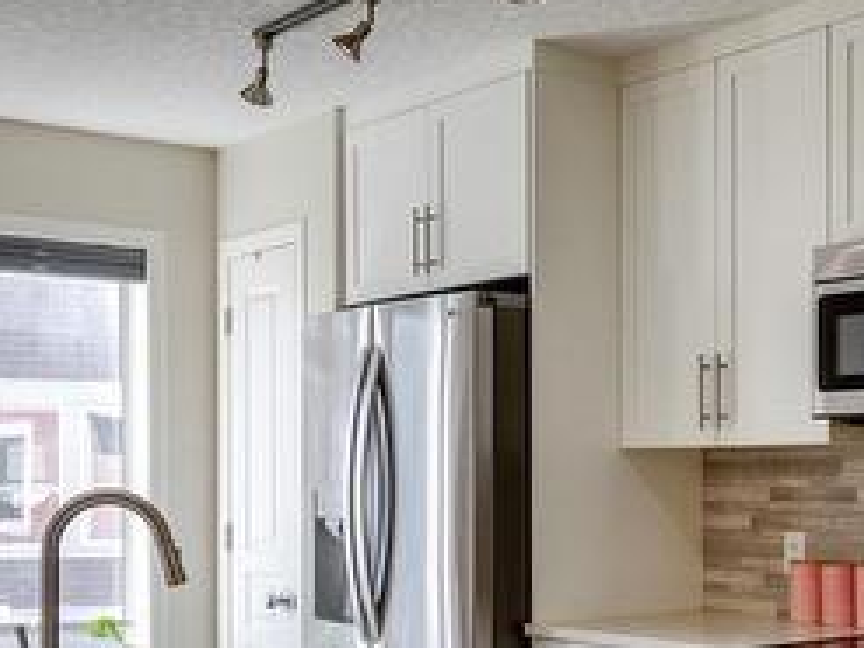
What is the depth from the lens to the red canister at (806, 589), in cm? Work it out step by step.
Opposite edges: (804, 560), (804, 626)
True size across the view ≈ 16.6 cm
Size in pixels = 626 - 560 = 66 px
Focal length ≈ 1560 px
Distance = focal length × true size / size in pixels = 1560 × 16.6 / 66 = 392.4 cm
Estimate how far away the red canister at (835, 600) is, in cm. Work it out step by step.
Opposite edges: (837, 561), (837, 631)
True size across the view ≈ 17.4 cm
Size in pixels = 631 - 561 = 70 px
Distance = focal length × true size / size in pixels = 1560 × 17.4 / 70 = 387.8 cm
